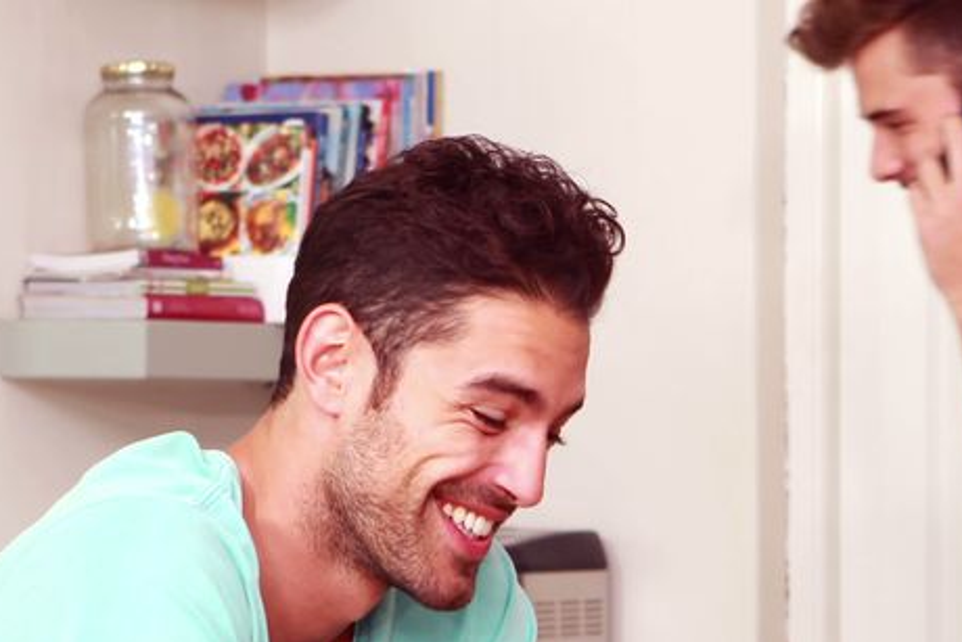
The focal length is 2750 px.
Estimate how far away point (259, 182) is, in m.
3.537
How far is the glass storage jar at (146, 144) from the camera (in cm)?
338.1
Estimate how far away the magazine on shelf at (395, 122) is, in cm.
366.6
